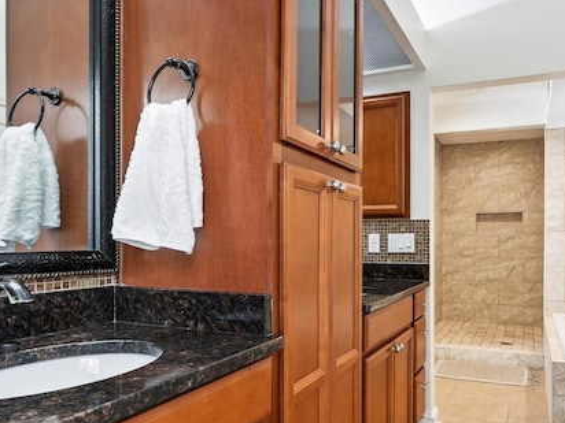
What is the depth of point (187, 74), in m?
1.154
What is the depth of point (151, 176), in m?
1.110
